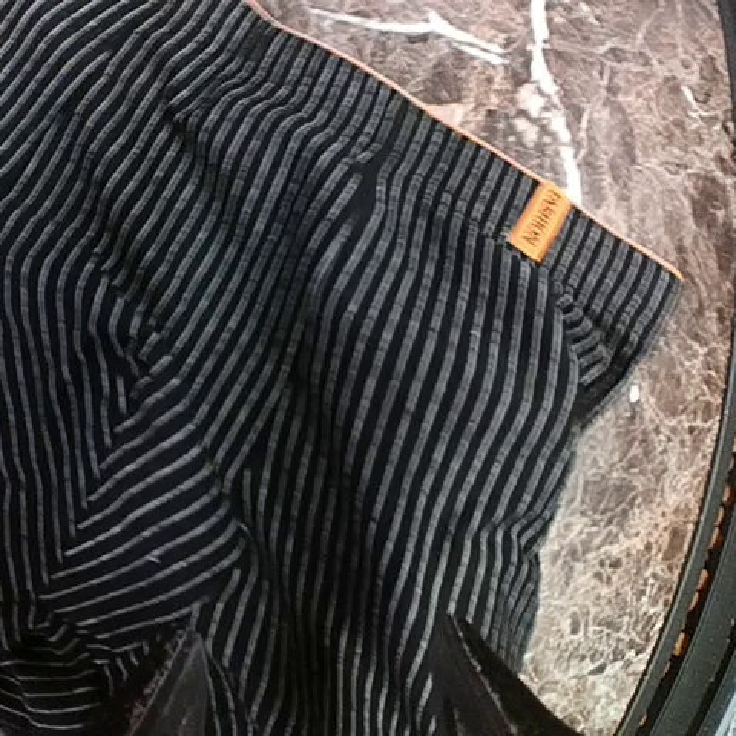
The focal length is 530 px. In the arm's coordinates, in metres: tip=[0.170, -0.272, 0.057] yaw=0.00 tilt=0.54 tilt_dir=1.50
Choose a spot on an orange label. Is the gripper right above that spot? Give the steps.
Orange label: at (532, 236)
Spot straight below the gripper: (311, 587)
Offset right in the picture ≈ 0.068 m
Offset up in the picture ≈ 0.099 m
Picture right, in the arm's axes = (cos(yaw), sin(yaw)) = (cos(0.00), sin(0.00)) = (1.000, 0.000)
Picture up, in the arm's axes = (-sin(yaw), cos(yaw)) = (0.000, 1.000)
Move = offset right × picture right + offset up × picture up = 0.068 × (1.000, 0.000) + 0.099 × (0.000, 1.000) = (0.068, 0.099) m
New position = tip + move = (0.170, -0.272) + (0.068, 0.099) = (0.238, -0.173) m
Length of the move = √(0.068² + 0.099²) = 0.120 m
Lined up (within 0.02 m)? 0.120 ≥ 0.02, so no
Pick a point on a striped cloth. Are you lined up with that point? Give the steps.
Striped cloth: at (200, 351)
Spot straight below the gripper: (311, 587)
Offset right in the picture ≈ -0.030 m
Offset up in the picture ≈ 0.065 m
Picture right, in the arm's axes = (cos(yaw), sin(yaw)) = (cos(0.00), sin(0.00)) = (1.000, 0.000)
Picture up, in the arm's axes = (-sin(yaw), cos(yaw)) = (0.000, 1.000)
Move = offset right × picture right + offset up × picture up = -0.030 × (1.000, 0.000) + 0.065 × (0.000, 1.000) = (-0.030, 0.065) m
New position = tip + move = (0.170, -0.272) + (-0.030, 0.065) = (0.140, -0.207) m
Length of the move = √((-0.030)² + 0.065²) = 0.072 m
Lined up (within 0.02 m)? 0.072 ≥ 0.02, so no
